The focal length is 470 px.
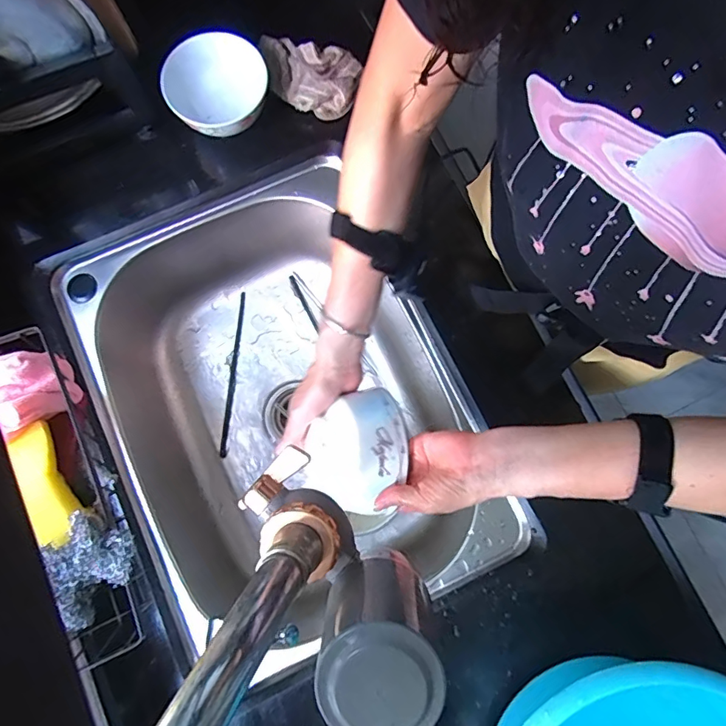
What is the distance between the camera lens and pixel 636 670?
0.406 m

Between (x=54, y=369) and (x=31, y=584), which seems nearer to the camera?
(x=54, y=369)

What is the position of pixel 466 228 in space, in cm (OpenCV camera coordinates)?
(14.4, -18.8, 66.1)

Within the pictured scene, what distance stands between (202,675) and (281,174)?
0.586 meters

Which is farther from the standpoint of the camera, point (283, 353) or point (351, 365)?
point (283, 353)

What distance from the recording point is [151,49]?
649 millimetres

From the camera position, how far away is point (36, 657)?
18.59 inches

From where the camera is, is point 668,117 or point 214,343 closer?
point 668,117

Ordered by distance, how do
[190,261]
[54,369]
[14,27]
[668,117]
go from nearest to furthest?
[668,117], [54,369], [14,27], [190,261]

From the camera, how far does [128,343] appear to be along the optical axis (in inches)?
28.86

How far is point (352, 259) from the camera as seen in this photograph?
419 mm

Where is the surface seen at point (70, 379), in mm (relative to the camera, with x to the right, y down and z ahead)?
(-242, 13, 393)

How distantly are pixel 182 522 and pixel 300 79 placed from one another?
626mm

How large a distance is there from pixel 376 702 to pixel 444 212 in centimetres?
57.9

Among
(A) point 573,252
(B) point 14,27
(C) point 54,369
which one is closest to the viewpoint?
(A) point 573,252

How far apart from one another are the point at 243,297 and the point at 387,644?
25.53 inches

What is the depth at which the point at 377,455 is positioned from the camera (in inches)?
17.25

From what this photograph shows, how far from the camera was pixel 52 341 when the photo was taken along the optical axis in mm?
584

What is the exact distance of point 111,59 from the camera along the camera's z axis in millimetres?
513

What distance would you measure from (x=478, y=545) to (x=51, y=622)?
0.467m

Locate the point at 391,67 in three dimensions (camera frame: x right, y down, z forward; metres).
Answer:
(0.021, -0.212, 0.340)

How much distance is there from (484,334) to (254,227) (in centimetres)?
41.4

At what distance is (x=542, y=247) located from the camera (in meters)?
0.330
